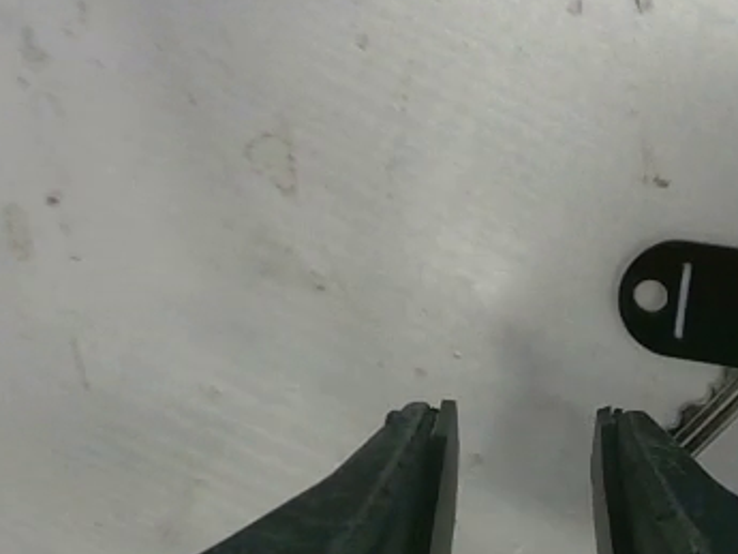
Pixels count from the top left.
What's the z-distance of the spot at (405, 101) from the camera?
Around 17.5 centimetres.
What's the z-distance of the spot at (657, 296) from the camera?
Around 16.7 centimetres.
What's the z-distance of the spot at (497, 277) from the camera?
Around 17.7 centimetres.
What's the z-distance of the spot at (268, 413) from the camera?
Around 19.9 centimetres.
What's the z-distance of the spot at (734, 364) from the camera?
Around 16.5 centimetres.
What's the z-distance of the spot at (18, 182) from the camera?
Around 20.5 centimetres.
